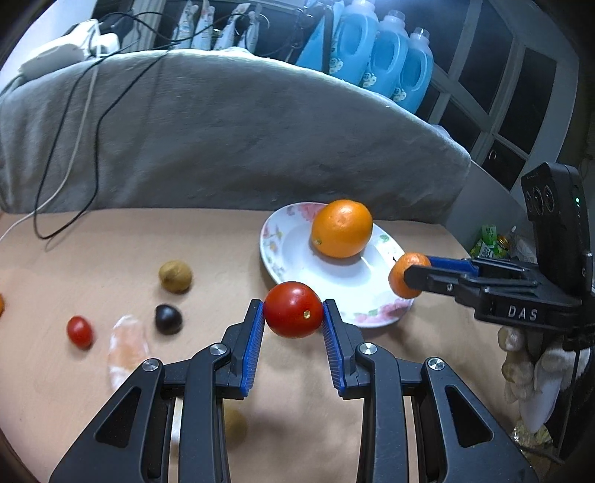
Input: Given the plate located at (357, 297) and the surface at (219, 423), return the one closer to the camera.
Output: the surface at (219, 423)
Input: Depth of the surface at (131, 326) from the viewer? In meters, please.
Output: 0.133 m
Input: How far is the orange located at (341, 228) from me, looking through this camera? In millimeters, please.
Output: 231 mm
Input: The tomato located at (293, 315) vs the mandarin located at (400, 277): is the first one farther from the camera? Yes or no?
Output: no
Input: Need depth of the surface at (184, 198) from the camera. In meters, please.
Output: 0.255 m
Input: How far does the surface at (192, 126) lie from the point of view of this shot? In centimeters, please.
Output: 19.6 cm
